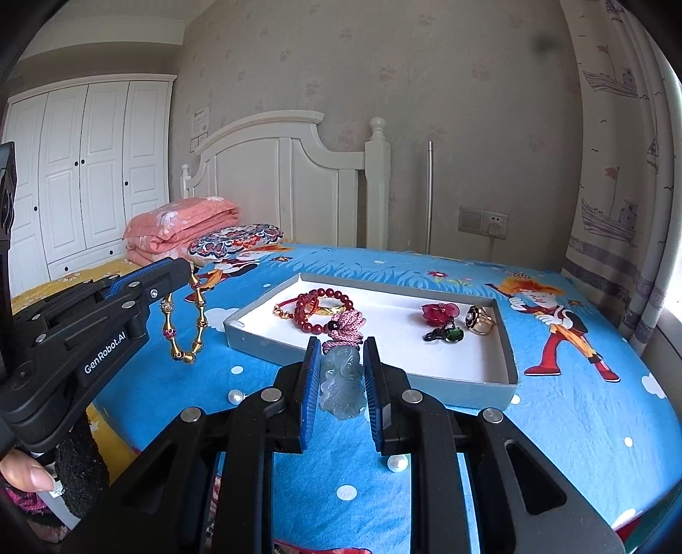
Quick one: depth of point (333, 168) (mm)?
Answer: About 954 mm.
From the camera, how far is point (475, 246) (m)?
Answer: About 0.819 m.
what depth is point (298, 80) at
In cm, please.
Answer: About 94.1 cm.
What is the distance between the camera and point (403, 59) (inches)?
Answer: About 27.5 in.
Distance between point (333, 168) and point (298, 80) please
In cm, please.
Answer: About 51.9 cm.
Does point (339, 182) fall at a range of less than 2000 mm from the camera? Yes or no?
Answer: Yes.
